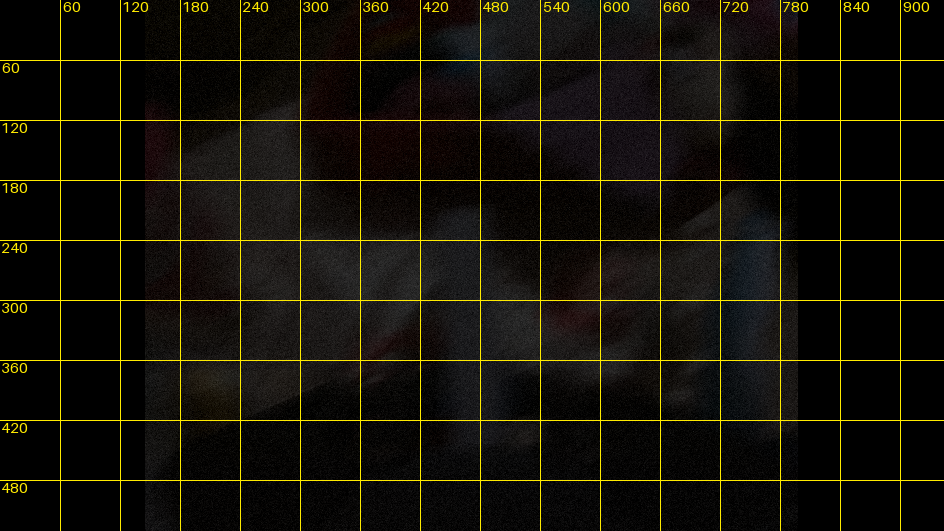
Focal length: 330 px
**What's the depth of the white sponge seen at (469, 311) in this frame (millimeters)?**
101 mm

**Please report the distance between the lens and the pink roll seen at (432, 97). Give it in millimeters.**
182 mm

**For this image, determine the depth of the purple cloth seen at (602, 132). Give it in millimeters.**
144 mm

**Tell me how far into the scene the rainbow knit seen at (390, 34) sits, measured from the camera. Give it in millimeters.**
181 mm

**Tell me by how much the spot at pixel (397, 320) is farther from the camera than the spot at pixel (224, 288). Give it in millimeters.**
45 mm

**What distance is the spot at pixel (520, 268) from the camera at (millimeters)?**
200 mm

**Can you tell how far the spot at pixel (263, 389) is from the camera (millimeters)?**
154 mm

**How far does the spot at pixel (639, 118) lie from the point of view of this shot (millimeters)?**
150 mm

